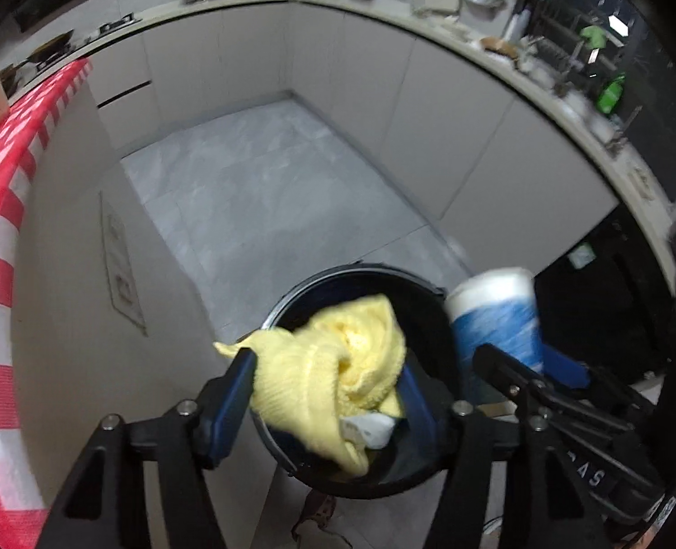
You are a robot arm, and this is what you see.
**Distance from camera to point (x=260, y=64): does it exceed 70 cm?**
Yes

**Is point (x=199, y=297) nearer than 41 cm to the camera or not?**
No

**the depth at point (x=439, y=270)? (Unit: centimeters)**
114.0 cm

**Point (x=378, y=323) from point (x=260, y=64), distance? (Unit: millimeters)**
1813 mm

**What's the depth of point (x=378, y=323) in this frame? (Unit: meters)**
0.113 m

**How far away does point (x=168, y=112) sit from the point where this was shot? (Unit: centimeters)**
119.0 cm

